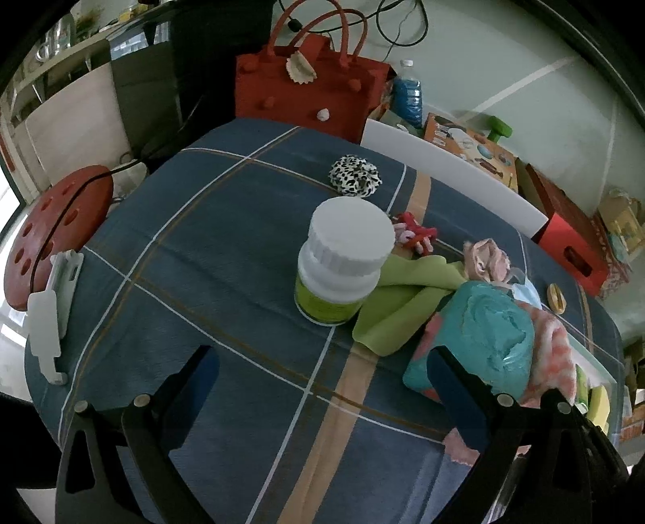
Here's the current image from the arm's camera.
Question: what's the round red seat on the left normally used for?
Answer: sitting on

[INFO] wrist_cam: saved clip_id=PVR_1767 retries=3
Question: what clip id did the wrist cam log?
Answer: The clip id is PVR_1767.

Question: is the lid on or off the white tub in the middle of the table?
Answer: on, closed

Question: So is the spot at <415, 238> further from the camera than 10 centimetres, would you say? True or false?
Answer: True.

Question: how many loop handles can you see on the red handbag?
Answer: There are two loop handles on it.

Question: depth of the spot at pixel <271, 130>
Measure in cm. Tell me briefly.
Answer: That's 36.5 centimetres.

